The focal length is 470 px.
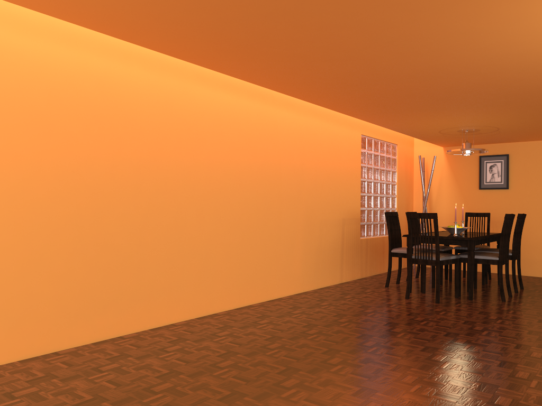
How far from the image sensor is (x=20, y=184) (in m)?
2.50

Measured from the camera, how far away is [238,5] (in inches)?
80.7

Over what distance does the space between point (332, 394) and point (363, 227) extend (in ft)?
12.2

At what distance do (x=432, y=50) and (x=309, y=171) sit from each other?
7.28 feet

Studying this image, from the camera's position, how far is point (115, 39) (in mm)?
2948

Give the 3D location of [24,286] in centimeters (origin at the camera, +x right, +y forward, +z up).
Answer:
(-132, 251, -45)

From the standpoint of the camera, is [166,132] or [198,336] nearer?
[198,336]

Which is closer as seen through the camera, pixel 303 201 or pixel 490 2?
pixel 490 2

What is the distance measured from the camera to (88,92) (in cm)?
280

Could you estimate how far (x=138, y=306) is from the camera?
3090 mm

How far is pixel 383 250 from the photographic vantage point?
6079 millimetres

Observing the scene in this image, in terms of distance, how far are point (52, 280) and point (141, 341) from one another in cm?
65

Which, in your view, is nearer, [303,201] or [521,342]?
[521,342]

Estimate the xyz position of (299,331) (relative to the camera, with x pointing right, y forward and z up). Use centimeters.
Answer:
(19, 315, -86)

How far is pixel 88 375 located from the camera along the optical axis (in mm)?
2295

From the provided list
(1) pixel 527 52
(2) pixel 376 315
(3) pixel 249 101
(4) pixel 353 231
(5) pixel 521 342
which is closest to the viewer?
(1) pixel 527 52

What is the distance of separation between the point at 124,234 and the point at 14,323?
0.80 metres

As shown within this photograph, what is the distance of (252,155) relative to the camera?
13.1 feet

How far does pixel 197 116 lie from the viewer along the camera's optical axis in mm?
3496

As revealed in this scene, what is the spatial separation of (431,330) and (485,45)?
1.87 m

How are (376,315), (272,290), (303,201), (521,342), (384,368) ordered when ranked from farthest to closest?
1. (303,201)
2. (272,290)
3. (376,315)
4. (521,342)
5. (384,368)

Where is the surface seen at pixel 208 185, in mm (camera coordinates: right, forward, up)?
(-476, 3593, 132)

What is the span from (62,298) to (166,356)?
685mm
